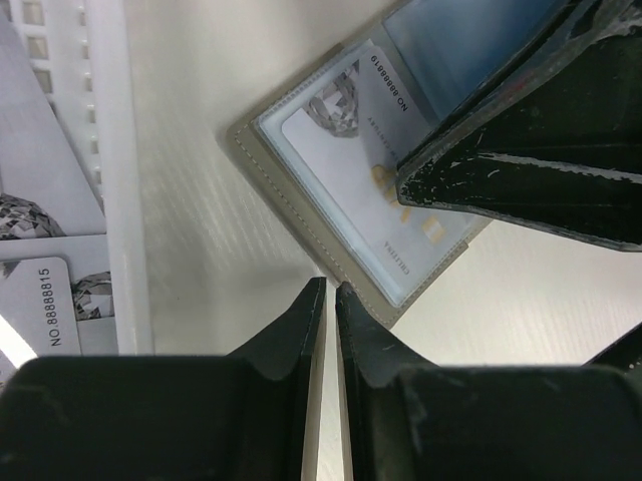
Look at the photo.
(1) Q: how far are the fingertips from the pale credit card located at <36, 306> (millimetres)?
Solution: 95
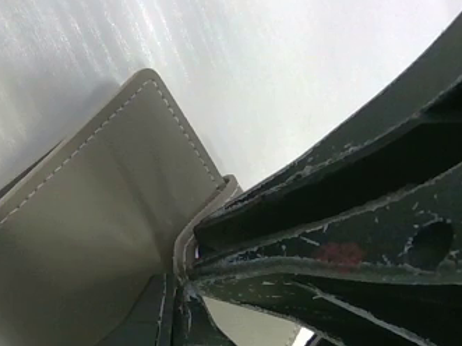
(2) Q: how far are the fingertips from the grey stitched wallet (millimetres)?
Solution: 35
